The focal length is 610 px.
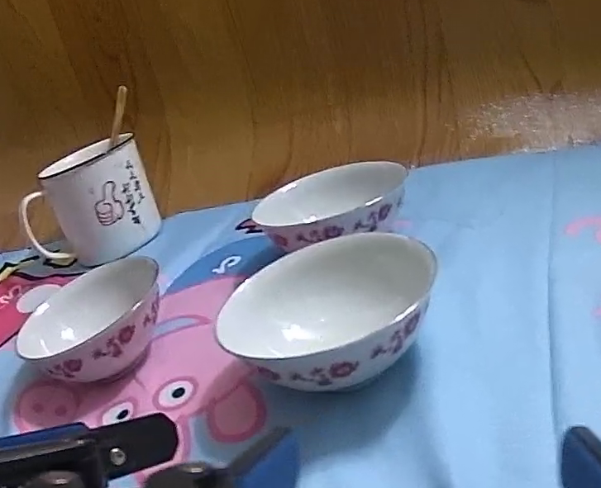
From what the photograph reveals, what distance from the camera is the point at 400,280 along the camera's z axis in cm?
26.1

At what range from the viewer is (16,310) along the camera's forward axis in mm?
466

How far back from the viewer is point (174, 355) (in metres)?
0.325

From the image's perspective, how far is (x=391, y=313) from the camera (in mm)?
261

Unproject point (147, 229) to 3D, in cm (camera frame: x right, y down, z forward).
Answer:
(-13.0, -1.4, 51.2)

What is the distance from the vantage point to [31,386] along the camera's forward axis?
340 mm

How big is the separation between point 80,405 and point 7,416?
0.057m

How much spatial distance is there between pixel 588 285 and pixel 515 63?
275mm

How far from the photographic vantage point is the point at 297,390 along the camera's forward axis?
258mm

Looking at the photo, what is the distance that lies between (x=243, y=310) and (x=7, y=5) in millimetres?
505

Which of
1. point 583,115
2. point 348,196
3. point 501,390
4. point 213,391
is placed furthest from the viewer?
point 583,115

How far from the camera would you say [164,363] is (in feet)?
1.050

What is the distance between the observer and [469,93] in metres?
0.486

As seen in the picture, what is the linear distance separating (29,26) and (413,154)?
16.59 inches

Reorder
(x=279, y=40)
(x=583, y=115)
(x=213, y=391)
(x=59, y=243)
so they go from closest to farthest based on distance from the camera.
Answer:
(x=213, y=391) → (x=583, y=115) → (x=279, y=40) → (x=59, y=243)

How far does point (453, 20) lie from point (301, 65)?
13.6cm

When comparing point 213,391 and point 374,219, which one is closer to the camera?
point 213,391

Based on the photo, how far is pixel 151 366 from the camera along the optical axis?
322 mm

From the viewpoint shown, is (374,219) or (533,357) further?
(374,219)

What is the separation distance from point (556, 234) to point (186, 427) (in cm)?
21.1

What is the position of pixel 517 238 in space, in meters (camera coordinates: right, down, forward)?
(0.116, -0.004, 0.317)

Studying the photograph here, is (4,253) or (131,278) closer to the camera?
(131,278)

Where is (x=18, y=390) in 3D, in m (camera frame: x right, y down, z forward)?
(-0.176, 0.084, 0.343)
